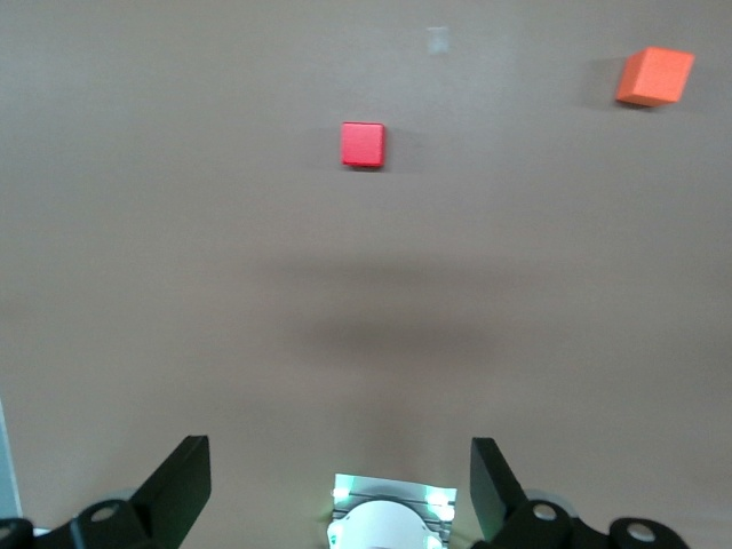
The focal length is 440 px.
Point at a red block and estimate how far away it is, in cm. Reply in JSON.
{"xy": [363, 143], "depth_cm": 52.8}
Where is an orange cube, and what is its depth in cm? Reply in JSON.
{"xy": [654, 77], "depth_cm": 48.6}
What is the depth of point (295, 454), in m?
0.73
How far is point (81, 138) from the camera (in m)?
0.61
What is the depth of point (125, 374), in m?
0.71
